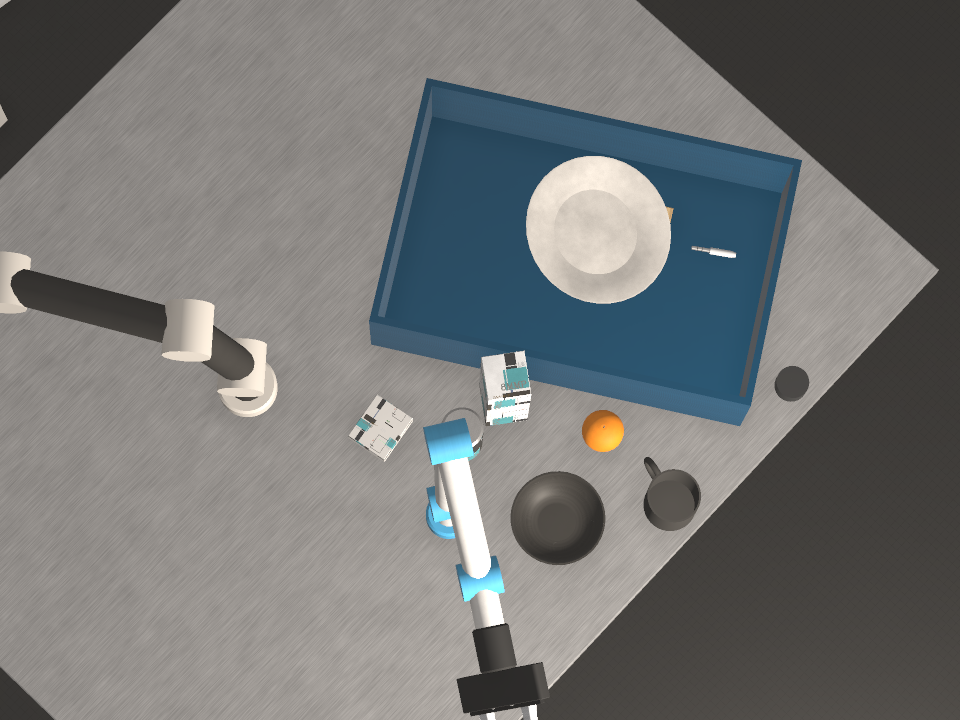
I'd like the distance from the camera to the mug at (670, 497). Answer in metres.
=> 4.83 m
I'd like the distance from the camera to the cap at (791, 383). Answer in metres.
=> 4.84 m
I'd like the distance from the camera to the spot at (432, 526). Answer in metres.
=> 4.78 m
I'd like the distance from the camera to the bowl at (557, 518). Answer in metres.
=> 4.82 m
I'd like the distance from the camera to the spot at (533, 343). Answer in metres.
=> 4.88 m
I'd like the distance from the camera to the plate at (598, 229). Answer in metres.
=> 4.85 m
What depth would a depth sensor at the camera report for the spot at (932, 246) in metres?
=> 5.74 m
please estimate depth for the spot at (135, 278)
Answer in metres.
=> 4.89 m
